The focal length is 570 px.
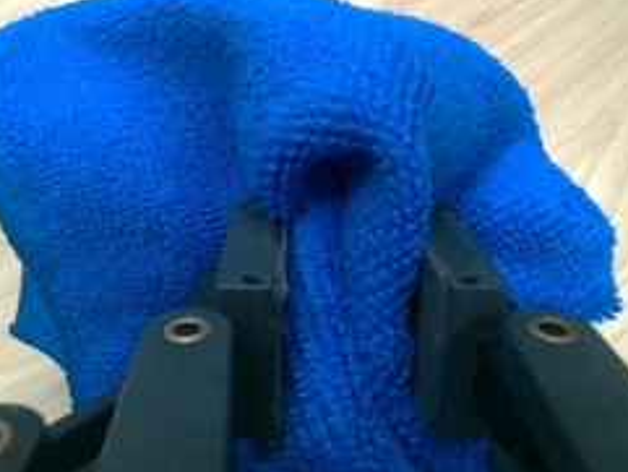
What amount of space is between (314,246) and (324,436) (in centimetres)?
2.9

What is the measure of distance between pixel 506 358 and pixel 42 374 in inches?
7.24

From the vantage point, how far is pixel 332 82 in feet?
0.297

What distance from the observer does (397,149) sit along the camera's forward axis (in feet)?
0.293

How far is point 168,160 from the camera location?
11.4 cm

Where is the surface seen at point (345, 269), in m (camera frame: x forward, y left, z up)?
(0.092, -0.005, -0.005)

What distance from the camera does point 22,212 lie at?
11.0cm

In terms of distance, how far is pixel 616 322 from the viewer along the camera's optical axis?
21.4 cm

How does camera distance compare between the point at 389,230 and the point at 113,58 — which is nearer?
the point at 389,230

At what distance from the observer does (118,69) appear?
0.118m

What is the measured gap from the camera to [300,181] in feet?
0.304

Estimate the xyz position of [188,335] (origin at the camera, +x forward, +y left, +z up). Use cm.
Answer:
(7.1, 1.6, -1.2)

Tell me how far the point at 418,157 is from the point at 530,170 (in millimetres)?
45

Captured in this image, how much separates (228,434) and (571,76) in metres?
0.280

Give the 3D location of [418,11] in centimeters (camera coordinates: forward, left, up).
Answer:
(31.0, -5.7, 12.4)

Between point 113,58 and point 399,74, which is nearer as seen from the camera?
point 399,74

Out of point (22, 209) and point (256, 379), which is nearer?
point (256, 379)

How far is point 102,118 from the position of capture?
11.3 cm

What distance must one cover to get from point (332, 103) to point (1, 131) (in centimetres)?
6.7

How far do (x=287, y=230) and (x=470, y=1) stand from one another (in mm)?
270

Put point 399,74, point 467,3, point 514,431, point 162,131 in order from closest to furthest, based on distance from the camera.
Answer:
point 514,431 → point 399,74 → point 162,131 → point 467,3

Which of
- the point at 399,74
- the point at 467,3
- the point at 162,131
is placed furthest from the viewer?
the point at 467,3

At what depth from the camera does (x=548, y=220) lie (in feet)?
0.371
